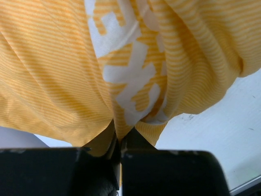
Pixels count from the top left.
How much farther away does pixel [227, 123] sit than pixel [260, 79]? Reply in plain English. Pixel [227, 123] sits 1.3 in further back.
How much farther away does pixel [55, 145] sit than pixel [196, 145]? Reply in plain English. Pixel [55, 145] sits 4.8 in further back.
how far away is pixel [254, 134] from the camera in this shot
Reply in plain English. 8.5 in.
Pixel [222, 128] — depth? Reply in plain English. Its depth is about 9.0 in.
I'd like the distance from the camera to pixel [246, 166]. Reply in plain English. Looks like 9.4 in.
